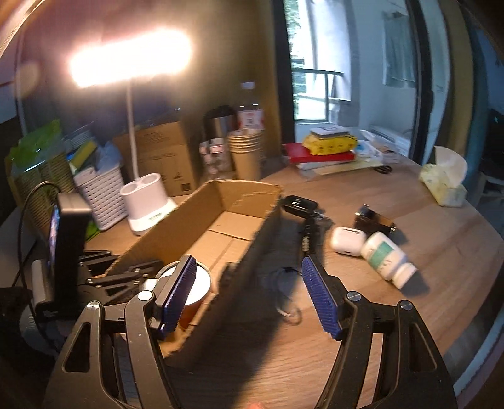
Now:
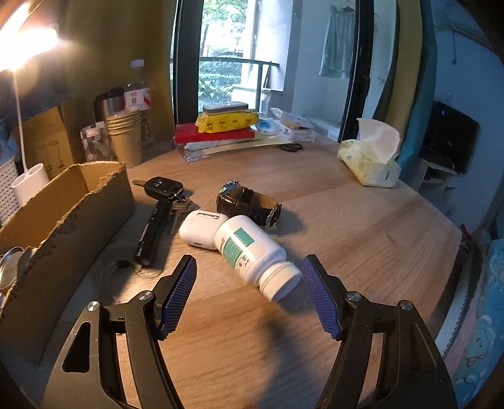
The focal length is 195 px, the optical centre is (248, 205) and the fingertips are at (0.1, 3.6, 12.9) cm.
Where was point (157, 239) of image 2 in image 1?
[316, 249]
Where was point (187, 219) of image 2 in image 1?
[336, 233]
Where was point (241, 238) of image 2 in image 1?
[384, 248]
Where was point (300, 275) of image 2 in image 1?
[415, 271]
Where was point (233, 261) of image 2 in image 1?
[377, 264]
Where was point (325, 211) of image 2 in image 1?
[417, 228]
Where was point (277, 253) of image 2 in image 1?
[404, 258]
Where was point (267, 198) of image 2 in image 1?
[386, 219]
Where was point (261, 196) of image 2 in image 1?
[381, 217]
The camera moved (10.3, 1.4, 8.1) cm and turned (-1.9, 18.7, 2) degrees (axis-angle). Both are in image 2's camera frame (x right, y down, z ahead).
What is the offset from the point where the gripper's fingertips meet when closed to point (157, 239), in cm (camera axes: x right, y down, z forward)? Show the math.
In image 1: (316, 249)
Lens distortion: too large to triangulate
Depth by eye ~ 18.5 cm
Right of the camera ~ -9.5 cm
Down from the camera ~ 3.5 cm
From the fingertips = (right, down, depth) - fingertips = (-9.5, 3.5, 18.5) - (0.1, 3.6, 12.9) = (-9.6, -0.1, 5.6) cm
Between the fingers? no
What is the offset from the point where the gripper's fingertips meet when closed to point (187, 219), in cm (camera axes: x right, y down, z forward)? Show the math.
In image 1: (336, 233)
Lens distortion: too large to triangulate
Depth by eye ~ 20.1 cm
Right of the camera ~ -6.5 cm
Down from the camera ~ 1.5 cm
From the fingertips = (right, down, depth) - fingertips = (-6.5, 1.5, 20.1) - (0.1, 3.6, 12.9) = (-6.6, -2.1, 7.2) cm
Between the fingers? no
